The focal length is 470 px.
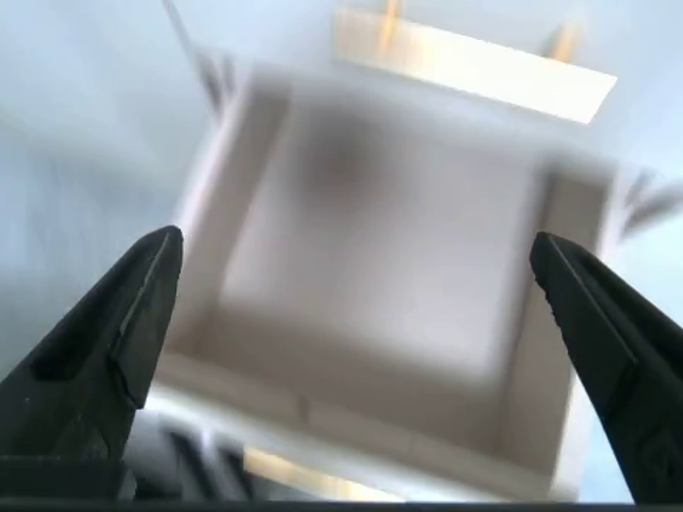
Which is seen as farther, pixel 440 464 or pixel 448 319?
pixel 448 319

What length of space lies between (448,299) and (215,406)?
269 millimetres

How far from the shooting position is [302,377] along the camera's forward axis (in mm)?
483

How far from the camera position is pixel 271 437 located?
0.321 meters

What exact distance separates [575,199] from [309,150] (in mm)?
278

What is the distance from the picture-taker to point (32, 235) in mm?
858

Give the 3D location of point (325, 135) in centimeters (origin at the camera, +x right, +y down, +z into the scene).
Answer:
(-1.9, -13.7, 52.7)

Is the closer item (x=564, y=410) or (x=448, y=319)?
(x=564, y=410)

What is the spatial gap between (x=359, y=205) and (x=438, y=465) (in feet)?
0.914

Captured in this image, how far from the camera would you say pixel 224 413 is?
1.069 feet

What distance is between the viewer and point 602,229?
1.210 ft

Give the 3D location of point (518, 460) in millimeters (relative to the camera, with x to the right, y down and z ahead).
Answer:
(151, 175, 399)

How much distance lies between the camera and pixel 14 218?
864 millimetres

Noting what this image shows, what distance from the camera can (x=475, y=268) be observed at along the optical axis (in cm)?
49.9

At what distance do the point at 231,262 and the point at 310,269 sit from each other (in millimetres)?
87

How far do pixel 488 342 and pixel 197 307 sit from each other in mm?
298

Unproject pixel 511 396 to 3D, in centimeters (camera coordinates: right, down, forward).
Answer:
(16.5, 13.7, 45.5)

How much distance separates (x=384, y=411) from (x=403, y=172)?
0.258 meters

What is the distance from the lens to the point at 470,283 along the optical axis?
19.55 inches

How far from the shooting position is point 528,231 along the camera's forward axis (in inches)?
19.86

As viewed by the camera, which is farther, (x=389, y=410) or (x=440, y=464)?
(x=389, y=410)
